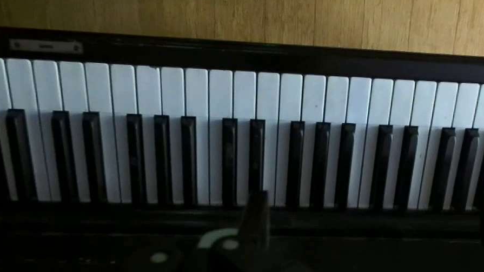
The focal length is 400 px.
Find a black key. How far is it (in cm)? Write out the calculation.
Location: (471, 138)
Edges: (457, 210), (473, 128)
Apparent span = √((473 - 457)² + (210 - 128)²) = 84 px
Physical span ≈ 9.5 cm
Depth = focal length · physical span / apparent span = 400 · 9.5 / 84 = 45.2 cm
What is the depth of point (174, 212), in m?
0.42
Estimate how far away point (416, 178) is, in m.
0.45
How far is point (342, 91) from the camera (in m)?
0.41
